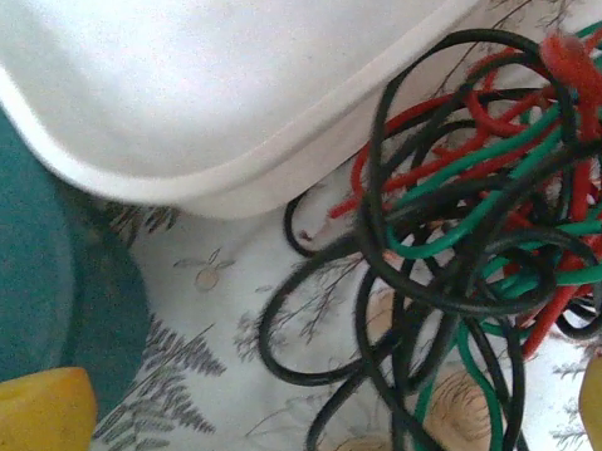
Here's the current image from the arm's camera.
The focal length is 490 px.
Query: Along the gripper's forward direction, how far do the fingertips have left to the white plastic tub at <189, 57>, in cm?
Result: 14.0 centimeters in the pointing direction.
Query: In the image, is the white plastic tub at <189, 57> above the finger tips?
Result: Yes.
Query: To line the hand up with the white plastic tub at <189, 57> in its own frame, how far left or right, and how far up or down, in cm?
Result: Move 5.9 centimeters to the left and 4.0 centimeters up.
